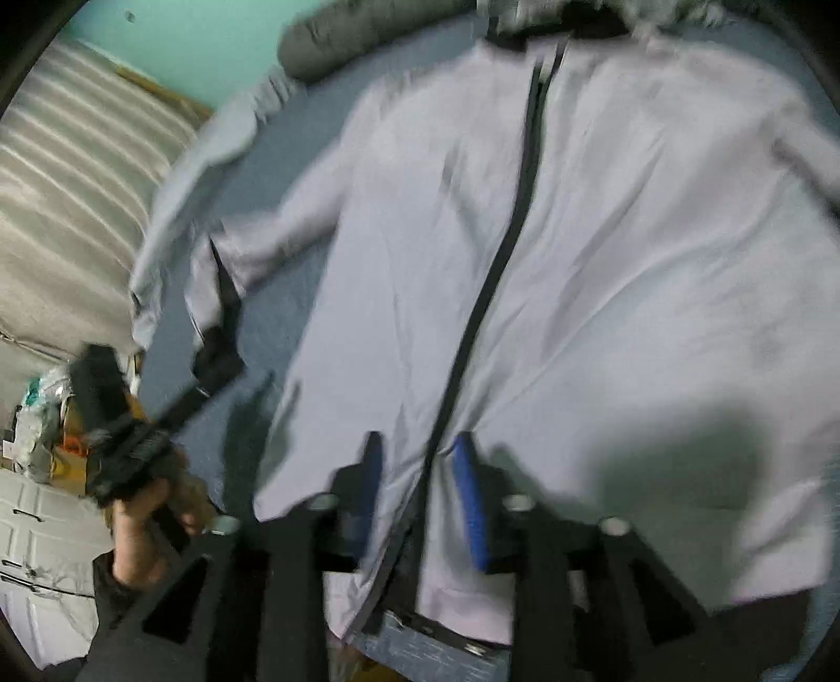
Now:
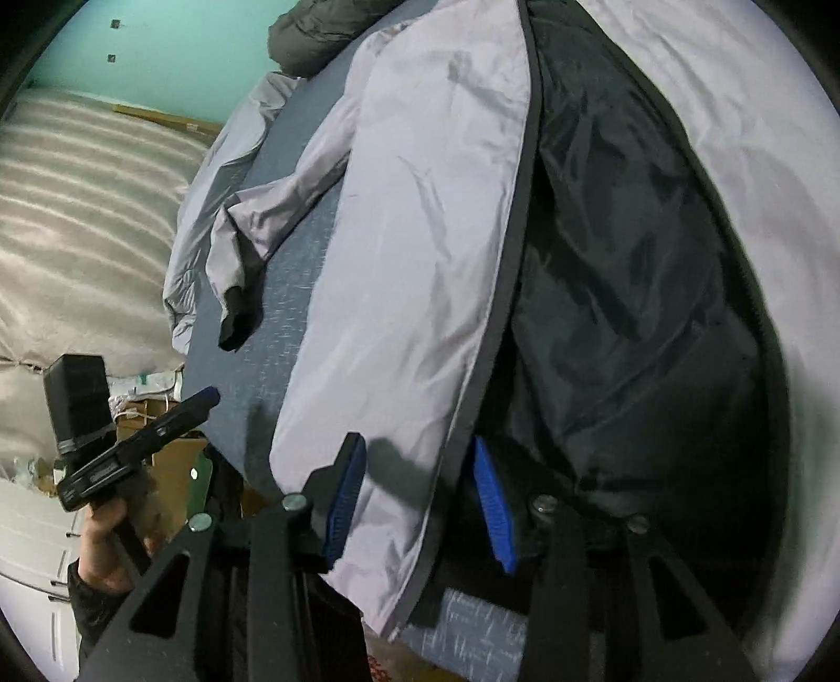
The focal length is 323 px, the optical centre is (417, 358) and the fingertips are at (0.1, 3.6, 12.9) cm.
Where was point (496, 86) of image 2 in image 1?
[483, 200]
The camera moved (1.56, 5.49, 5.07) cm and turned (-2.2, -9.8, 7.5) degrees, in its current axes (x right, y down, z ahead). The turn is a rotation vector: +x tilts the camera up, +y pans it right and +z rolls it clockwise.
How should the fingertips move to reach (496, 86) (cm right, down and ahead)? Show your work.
In image 1: (483, 200)
Lens distortion: too large to triangulate
Depth by eye ≈ 14.5 cm
Right of the camera ≈ 5.0 cm
Down from the camera ≈ -17.2 cm
From the fingertips = (right, down, depth) − fingertips = (5.0, -17.2, 14.5) − (0.1, 3.6, 12.9) = (4.9, -20.8, 1.6) cm
Between the fingers? no
